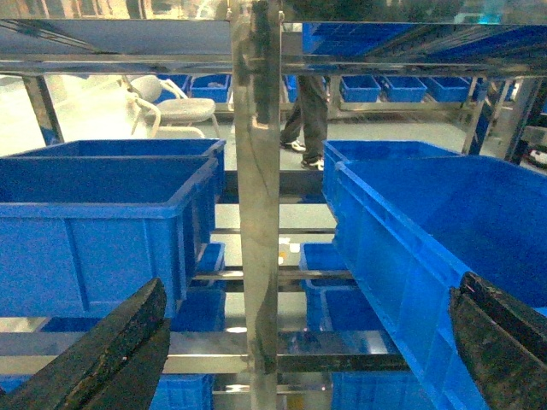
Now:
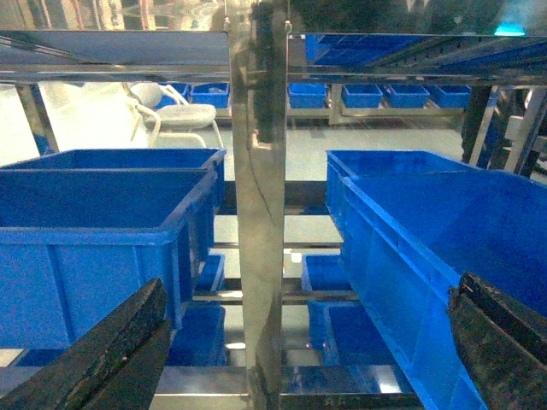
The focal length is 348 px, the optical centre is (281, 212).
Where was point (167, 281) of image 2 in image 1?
[172, 254]
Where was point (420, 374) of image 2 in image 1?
[404, 334]
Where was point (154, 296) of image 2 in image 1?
on the gripper
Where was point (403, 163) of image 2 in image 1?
[397, 153]
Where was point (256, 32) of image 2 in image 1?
[255, 23]
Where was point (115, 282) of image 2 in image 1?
[126, 253]
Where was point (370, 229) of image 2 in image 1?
[361, 208]
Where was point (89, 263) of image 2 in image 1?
[102, 235]
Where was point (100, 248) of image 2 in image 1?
[112, 221]
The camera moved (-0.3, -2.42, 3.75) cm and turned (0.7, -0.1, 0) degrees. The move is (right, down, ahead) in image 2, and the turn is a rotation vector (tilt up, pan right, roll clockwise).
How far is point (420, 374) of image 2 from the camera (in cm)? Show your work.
Match in image 1: (404, 334)
Lens distortion: small
With the camera's turn undone = (404, 334) rotated by (-0.7, 0.1, 0) degrees = (405, 339)
Disparity in y = 339 - 374 = -35 px
Pixels from centre = 339 - 212 = 127 px
Depth = (focal length * move down - pixels from centre * move ahead) / disparity = (348 * (-2.42) - 127 * 3.75) / (-35) = (-842.16 - 476.25) / (-35) = -1318.41 / (-35) = 37.7 cm
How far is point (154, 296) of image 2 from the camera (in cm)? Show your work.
Match in image 1: it moves with the camera, so can't triangulate
Depth: about 9.3 cm
